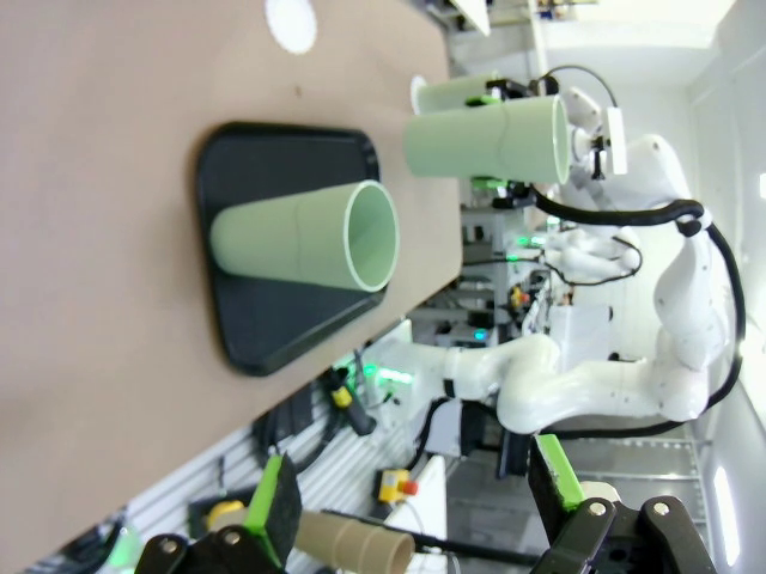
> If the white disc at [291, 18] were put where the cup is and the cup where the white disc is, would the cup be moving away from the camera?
yes
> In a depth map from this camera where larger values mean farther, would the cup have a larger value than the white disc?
no
